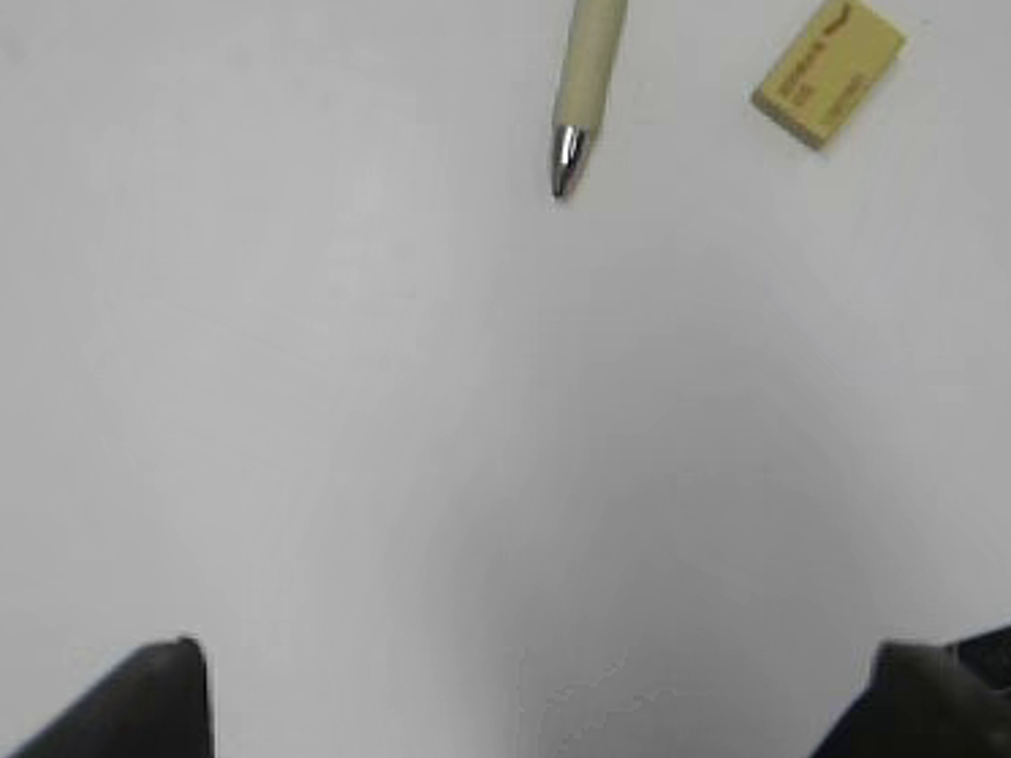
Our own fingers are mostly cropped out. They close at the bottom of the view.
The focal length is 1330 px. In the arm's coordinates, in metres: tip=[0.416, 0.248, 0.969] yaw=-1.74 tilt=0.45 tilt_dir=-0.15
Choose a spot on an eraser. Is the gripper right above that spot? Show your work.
Eraser: pixel (827, 63)
Where the gripper would land: (527, 603)
Error right in the image ≈ 0.065 m
Error up in the image ≈ 0.121 m
Image right, in the arm's axes = (cos(yaw), sin(yaw)) = (cos(-1.74), sin(-1.74)) = (-0.168, -0.986)
Image up, in the arm's axes = (-sin(yaw), cos(yaw)) = (0.986, -0.168)
Move = error right * image right + error up * image up = 0.065 * (-0.168, -0.986) + 0.121 * (0.986, -0.168) = (0.108, -0.084) m
Goal = tip + move = (0.416, 0.248) + (0.108, -0.084) = (0.524, 0.164) m
Length of the move = sqrt(0.108^2 + (-0.084)^2) = 0.137 m
Lined up (within 0.02 m)? 0.137 >= 0.02, so no
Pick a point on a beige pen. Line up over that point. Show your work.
Beige pen: pixel (601, 12)
Where the gripper would land: (527, 603)
Error right in the image ≈ 0.016 m
Error up in the image ≈ 0.135 m
Image right, in the arm's axes = (cos(yaw), sin(yaw)) = (cos(-1.74), sin(-1.74)) = (-0.168, -0.986)
Image up, in the arm's axes = (-sin(yaw), cos(yaw)) = (0.986, -0.168)
Move = error right * image right + error up * image up = 0.016 * (-0.168, -0.986) + 0.135 * (0.986, -0.168) = (0.130, -0.038) m
Goal = tip + move = (0.416, 0.248) + (0.130, -0.038) = (0.546, 0.210) m
Length of the move = sqrt(0.130^2 + (-0.038)^2) = 0.135 m
Lined up before the move (within 0.02 m)? 0.135 >= 0.02, so no
